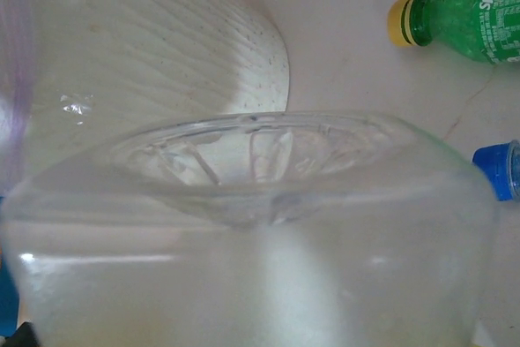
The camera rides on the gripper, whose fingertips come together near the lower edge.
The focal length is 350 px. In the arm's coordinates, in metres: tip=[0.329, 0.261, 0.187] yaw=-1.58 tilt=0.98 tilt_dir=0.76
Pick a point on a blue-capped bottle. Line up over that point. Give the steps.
Blue-capped bottle: pixel (504, 170)
Going straight down, the gripper lands at: (469, 299)
Gap right in the image ≈ 0.032 m
Gap up in the image ≈ 0.066 m
Image right, in the arm's axes = (cos(yaw), sin(yaw)) = (cos(-1.58), sin(-1.58)) = (-0.009, -1.000)
Image up, in the arm's axes = (-sin(yaw), cos(yaw)) = (1.000, -0.009)
Move = gap right × image right + gap up × image up = 0.032 × (-0.009, -1.000) + 0.066 × (1.000, -0.009) = (0.066, -0.033) m
Goal = tip + move = (0.329, 0.261) + (0.066, -0.033) = (0.395, 0.228) m
Distance to move = √(0.066² + (-0.033)²) = 0.074 m
Lined up before moving (within 0.02 m)? 0.074 ≥ 0.02, so no
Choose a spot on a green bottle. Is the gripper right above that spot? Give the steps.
Green bottle: pixel (478, 26)
Going straight down, the gripper lands at: (469, 299)
Gap right in the image ≈ 0.031 m
Gap up in the image ≈ 0.142 m
Image right, in the arm's axes = (cos(yaw), sin(yaw)) = (cos(-1.58), sin(-1.58)) = (-0.009, -1.000)
Image up, in the arm's axes = (-sin(yaw), cos(yaw)) = (1.000, -0.009)
Move = gap right × image right + gap up × image up = 0.031 × (-0.009, -1.000) + 0.142 × (1.000, -0.009) = (0.142, -0.032) m
Goal = tip + move = (0.329, 0.261) + (0.142, -0.032) = (0.471, 0.229) m
Distance to move = √(0.142² + (-0.032)²) = 0.146 m
Lined up (within 0.02 m)? 0.146 ≥ 0.02, so no
